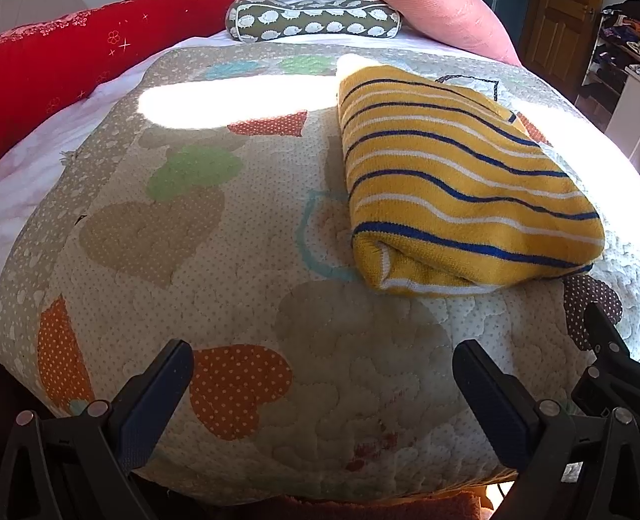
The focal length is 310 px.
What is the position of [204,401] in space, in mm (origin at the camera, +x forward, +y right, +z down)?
(148, -63, 78)

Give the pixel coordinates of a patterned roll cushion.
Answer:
(313, 18)

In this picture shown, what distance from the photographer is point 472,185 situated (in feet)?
0.589

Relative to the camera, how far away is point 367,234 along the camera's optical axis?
143 mm

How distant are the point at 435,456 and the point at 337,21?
778 mm

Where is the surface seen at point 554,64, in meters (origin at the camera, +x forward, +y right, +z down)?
(1.681, 2.065, -1.705)

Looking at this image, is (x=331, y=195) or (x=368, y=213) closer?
(x=368, y=213)

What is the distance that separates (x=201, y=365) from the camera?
0.517 feet

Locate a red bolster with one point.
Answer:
[26, 75]

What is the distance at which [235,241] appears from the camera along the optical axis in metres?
0.209

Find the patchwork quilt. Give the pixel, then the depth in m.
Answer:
[235,265], 0.194 m

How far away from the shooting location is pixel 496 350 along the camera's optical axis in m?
0.156

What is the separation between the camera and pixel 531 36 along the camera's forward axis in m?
1.860

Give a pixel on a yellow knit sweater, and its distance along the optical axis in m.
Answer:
(455, 185), 0.171 m

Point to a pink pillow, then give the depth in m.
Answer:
(430, 5), 0.440 m

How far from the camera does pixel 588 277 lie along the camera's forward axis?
0.183 meters

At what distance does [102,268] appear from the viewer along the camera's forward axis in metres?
0.188

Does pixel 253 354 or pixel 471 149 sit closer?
pixel 253 354

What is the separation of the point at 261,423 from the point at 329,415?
0.121 ft

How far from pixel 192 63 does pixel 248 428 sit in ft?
1.937

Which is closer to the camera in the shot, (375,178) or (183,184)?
(375,178)

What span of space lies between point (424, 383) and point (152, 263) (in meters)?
0.190
